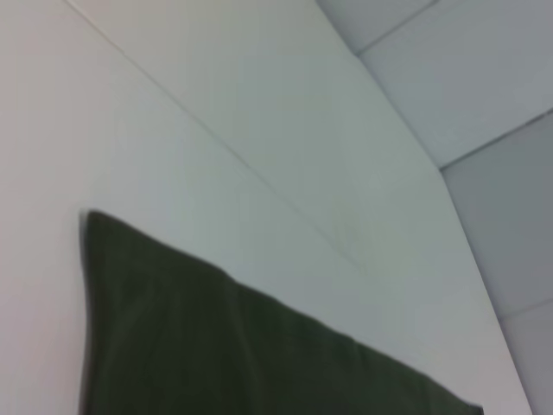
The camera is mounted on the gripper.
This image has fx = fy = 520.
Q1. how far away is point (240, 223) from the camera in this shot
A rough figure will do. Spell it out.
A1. Three hundred fifty-six millimetres

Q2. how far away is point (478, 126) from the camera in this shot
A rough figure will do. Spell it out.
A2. One thousand one hundred three millimetres

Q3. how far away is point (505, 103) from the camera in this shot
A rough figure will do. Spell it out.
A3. One thousand sixty-three millimetres

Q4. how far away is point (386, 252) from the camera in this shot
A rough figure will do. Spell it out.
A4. Five hundred ninety-six millimetres

